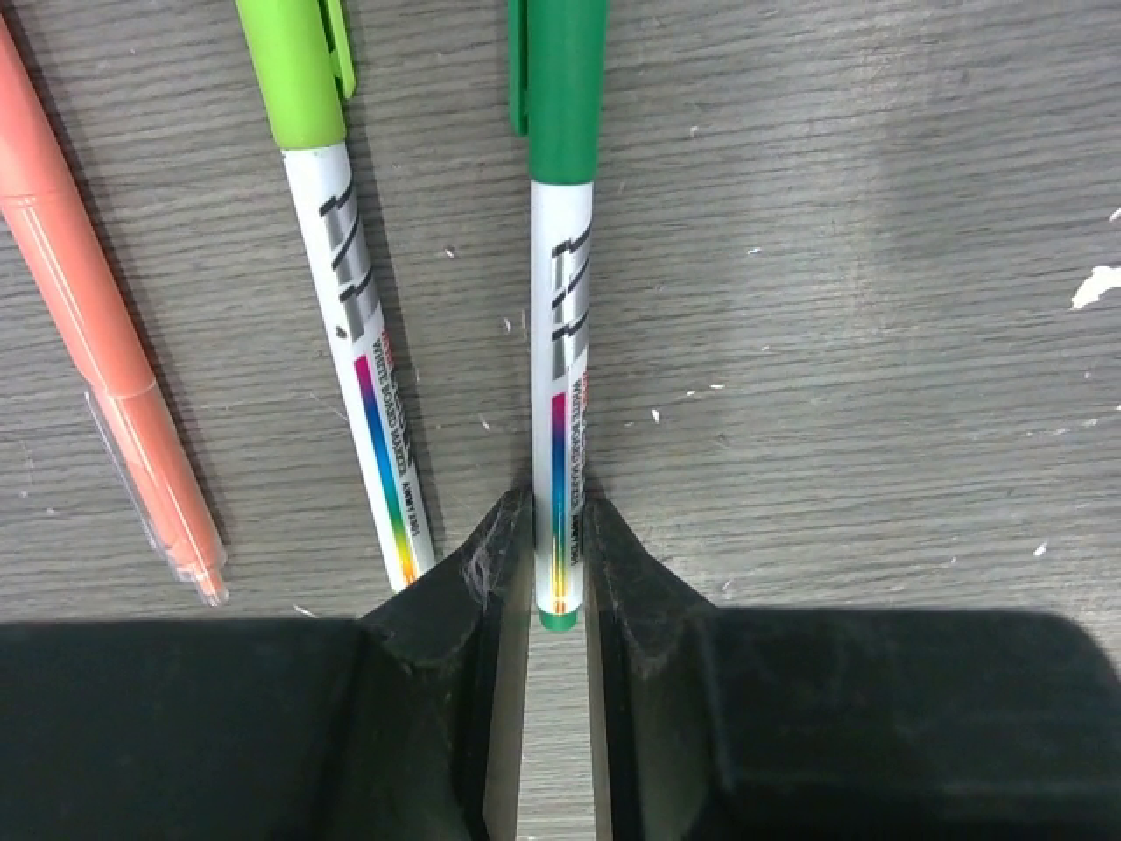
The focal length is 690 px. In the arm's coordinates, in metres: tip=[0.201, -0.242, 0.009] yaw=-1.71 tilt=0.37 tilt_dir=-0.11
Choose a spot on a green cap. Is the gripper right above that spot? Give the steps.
Green cap: at (298, 42)
Where the gripper would land: (550, 501)
Gap right in the picture ≈ -0.038 m
Gap up in the picture ≈ 0.088 m
Picture right, in the arm's axes = (cos(yaw), sin(yaw)) = (cos(-1.71), sin(-1.71)) = (-0.139, -0.990)
Picture up, in the arm's axes = (-sin(yaw), cos(yaw)) = (0.990, -0.139)
Move = gap right × picture right + gap up × picture up = -0.038 × (-0.139, -0.990) + 0.088 × (0.990, -0.139) = (0.092, 0.025) m
New position = tip + move = (0.201, -0.242) + (0.092, 0.025) = (0.293, -0.217) m
Length of the move = √(0.092² + 0.025²) = 0.095 m
Lined up (within 0.02 m)? 0.095 ≥ 0.02, so no
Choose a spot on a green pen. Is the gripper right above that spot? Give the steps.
Green pen: at (557, 35)
Where the gripper would land: (550, 501)
Gap right in the picture ≈ 0.001 m
Gap up in the picture ≈ 0.089 m
Picture right, in the arm's axes = (cos(yaw), sin(yaw)) = (cos(-1.71), sin(-1.71)) = (-0.139, -0.990)
Picture up, in the arm's axes = (-sin(yaw), cos(yaw)) = (0.990, -0.139)
Move = gap right × picture right + gap up × picture up = 0.001 × (-0.139, -0.990) + 0.089 × (0.990, -0.139) = (0.088, -0.013) m
New position = tip + move = (0.201, -0.242) + (0.088, -0.013) = (0.289, -0.255) m
Length of the move = √(0.088² + (-0.013)²) = 0.089 m
Lined up (within 0.02 m)? 0.089 ≥ 0.02, so no
